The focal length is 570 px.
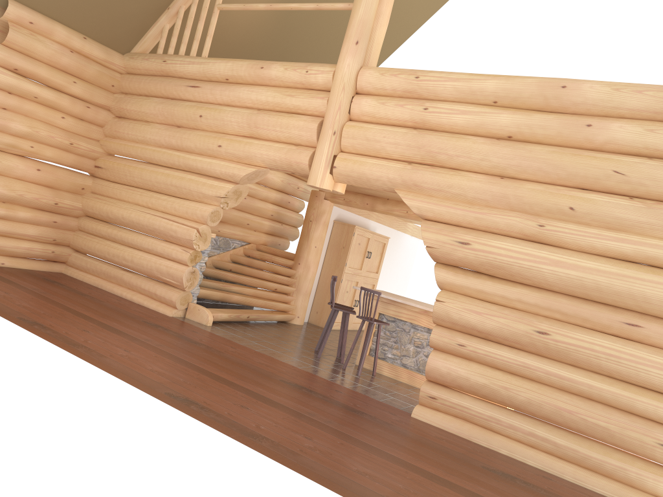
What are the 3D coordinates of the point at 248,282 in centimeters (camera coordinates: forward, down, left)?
(1189, 70, 171)

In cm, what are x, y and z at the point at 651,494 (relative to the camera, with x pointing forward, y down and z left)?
(591, 254, -329)

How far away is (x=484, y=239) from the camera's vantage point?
707 centimetres

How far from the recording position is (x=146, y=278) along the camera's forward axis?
33.3ft

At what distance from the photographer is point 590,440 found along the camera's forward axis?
20.7 ft

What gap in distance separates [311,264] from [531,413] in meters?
6.63

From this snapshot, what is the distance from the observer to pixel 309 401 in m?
6.65

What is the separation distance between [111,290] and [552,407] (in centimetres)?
759

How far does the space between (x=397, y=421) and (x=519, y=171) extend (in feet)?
11.0

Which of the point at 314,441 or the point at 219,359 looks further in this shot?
the point at 219,359

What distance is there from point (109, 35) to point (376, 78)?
562cm

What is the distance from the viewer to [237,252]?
41.1 ft

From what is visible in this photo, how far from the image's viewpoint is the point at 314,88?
8.92m

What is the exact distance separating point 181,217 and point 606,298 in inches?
269

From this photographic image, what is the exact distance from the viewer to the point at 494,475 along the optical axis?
5.70m

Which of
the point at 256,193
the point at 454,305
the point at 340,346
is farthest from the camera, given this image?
the point at 256,193

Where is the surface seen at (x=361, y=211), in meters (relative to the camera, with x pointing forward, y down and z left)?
(14.09, -0.90, -0.74)

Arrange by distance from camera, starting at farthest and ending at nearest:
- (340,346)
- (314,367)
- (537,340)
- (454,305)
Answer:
1. (340,346)
2. (314,367)
3. (454,305)
4. (537,340)

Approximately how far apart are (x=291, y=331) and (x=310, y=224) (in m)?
2.44

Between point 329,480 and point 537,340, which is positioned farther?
point 537,340

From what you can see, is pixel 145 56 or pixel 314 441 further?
pixel 145 56

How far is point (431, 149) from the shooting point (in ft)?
25.0

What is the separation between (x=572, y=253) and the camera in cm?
660
